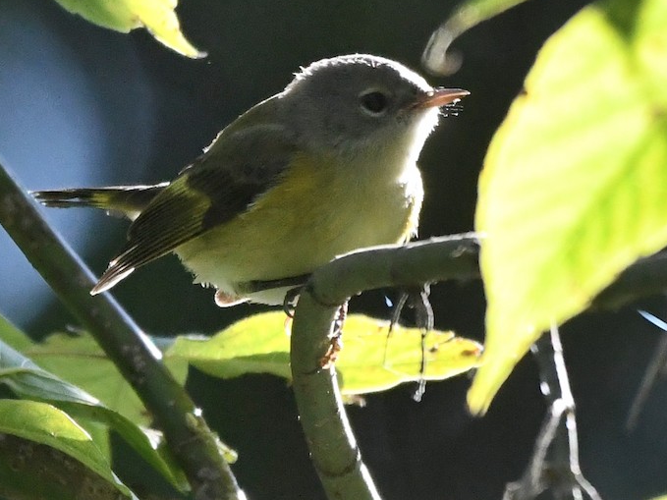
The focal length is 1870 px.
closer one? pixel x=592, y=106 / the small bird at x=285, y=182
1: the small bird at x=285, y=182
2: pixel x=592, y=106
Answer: 2
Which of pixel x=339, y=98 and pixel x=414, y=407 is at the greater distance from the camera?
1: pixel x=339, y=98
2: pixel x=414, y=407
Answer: 2
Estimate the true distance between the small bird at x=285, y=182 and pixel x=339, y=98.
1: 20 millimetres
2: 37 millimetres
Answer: 2
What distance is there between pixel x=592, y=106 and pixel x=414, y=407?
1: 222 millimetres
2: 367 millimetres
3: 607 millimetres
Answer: 2
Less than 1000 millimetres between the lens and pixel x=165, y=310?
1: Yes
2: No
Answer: 1
